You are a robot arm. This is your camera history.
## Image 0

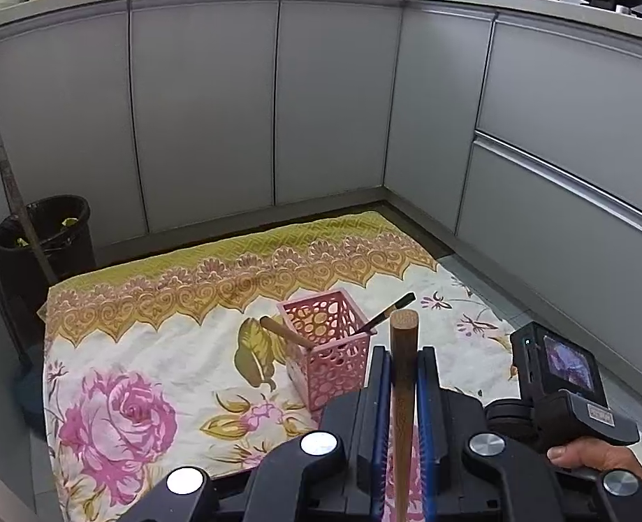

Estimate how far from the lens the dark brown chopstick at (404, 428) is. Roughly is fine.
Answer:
Approx. 0.13 meters.
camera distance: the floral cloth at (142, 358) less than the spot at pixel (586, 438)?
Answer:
No.
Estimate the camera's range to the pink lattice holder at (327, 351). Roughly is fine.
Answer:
Approx. 0.40 meters.
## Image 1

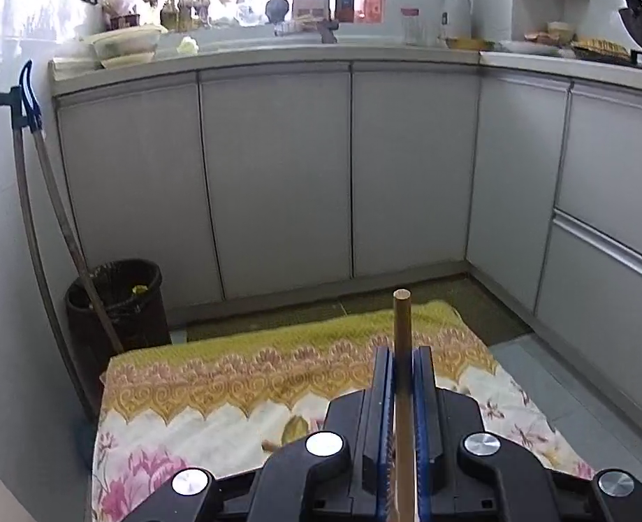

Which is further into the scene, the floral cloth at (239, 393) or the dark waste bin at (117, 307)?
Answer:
The dark waste bin.
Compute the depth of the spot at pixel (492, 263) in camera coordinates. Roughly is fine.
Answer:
Approx. 1.27 meters.
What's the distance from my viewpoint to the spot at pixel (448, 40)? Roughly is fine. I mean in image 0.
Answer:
Approx. 1.03 meters.
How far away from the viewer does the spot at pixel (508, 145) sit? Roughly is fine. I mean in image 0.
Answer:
Approx. 0.95 meters.
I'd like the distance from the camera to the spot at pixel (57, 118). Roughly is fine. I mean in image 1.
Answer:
Approx. 0.93 meters.
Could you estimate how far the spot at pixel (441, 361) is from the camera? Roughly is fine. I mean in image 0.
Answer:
Approx. 0.51 meters.
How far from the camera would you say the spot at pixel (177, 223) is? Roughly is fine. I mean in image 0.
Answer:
Approx. 1.23 meters.
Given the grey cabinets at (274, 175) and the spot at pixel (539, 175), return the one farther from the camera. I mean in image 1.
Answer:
The grey cabinets at (274, 175).
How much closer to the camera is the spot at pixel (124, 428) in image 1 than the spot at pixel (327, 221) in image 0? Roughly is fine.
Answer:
0.25 meters.
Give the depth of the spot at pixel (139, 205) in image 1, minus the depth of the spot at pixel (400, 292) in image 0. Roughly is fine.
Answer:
0.47 meters.
